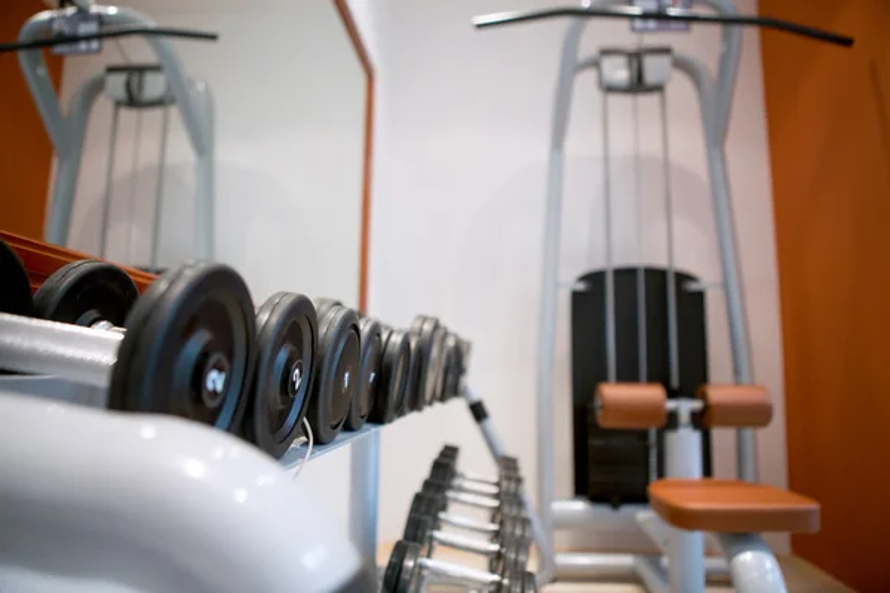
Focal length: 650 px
Is the dumbbell handle located at (459, 572) less than 200 centimeters out from the lens? True or false?
true
From where the camera stands, is the orange padded seat or the black weight plate located at (189, 347) closer?
black weight plate
At what distance from the camera does the weight stack located at (589, 362) appear? I need it in centimetres. Number only.
228
depth from camera for the point at (484, 98)
I need it in centimetres. Number only.
270
From the camera, how far is the point at (849, 101)? I need it in centimetres. Number only.
204
Estimate the distance between the camera and the point at (310, 3). I need it in centimetres. Number only.
199
The point at (872, 313) — depth? I need it in centimetres. Number only.
190
Please compute the straight-line distance between the weight stack located at (589, 362) and the orange padded seat located at (732, 507). I need it in centimetres. Number only.
93
